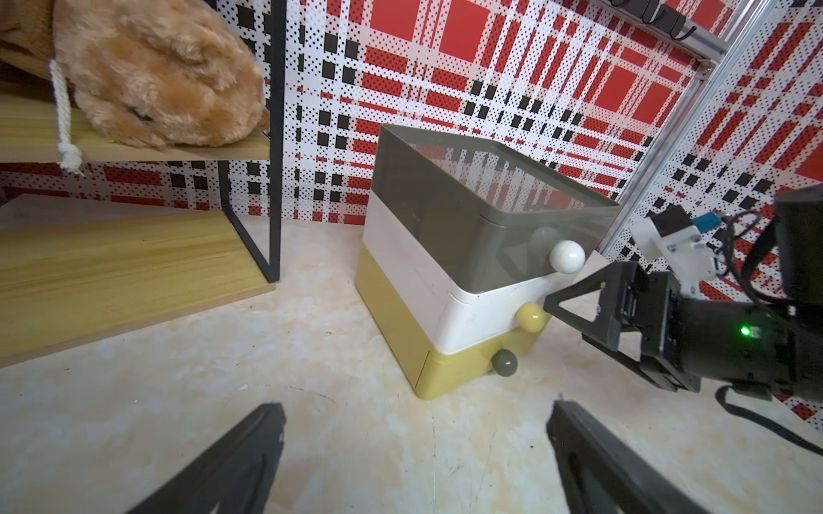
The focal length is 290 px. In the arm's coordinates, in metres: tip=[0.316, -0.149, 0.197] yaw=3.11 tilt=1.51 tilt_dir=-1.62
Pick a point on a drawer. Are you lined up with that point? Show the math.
Drawer: pixel (446, 266)
Going straight down, the gripper lands: below the image
Error right in the image ≈ 0.037 m
Error up in the image ≈ 0.153 m
Image right, in the arm's axes = (cos(yaw), sin(yaw)) = (cos(3.11), sin(3.11)) = (-1.000, 0.032)
Image up, in the arm's axes = (-sin(yaw), cos(yaw)) = (-0.032, -1.000)
Move = error right × image right + error up × image up = 0.037 × (-1.000, 0.032) + 0.153 × (-0.032, -1.000) = (-0.042, -0.152) m
Goal = tip + move = (0.316, -0.149) + (-0.042, -0.152) = (0.274, -0.301) m
Distance to move = √((-0.042)² + (-0.152)²) = 0.158 m
Lined up (within 0.02 m)? 0.158 ≥ 0.02, so no
